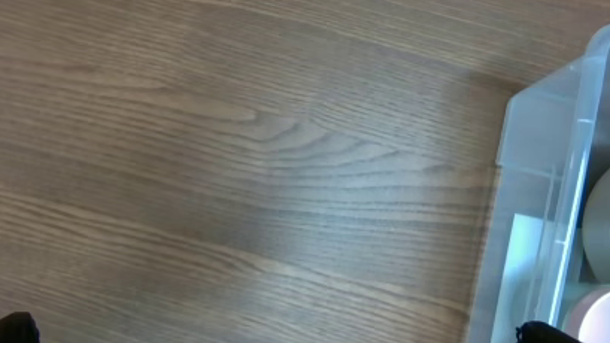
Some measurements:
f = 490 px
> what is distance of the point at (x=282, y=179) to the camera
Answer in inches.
About 17.0 in
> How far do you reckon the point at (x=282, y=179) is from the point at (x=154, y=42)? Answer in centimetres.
About 16.8 cm
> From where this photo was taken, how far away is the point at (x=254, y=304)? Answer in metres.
About 0.425 m
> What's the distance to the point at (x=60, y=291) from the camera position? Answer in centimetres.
About 40.7 cm
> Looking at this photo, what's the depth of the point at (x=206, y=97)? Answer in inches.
About 16.9 in
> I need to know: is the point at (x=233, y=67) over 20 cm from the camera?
Yes
